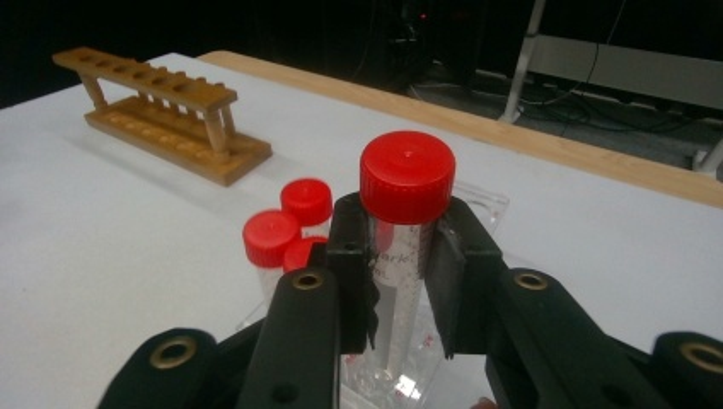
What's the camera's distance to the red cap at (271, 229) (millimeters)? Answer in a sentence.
The red cap at (271, 229) lies at roughly 134 millimeters from the camera.

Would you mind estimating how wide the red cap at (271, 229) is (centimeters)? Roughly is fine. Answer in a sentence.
The red cap at (271, 229) is roughly 2 centimeters across.

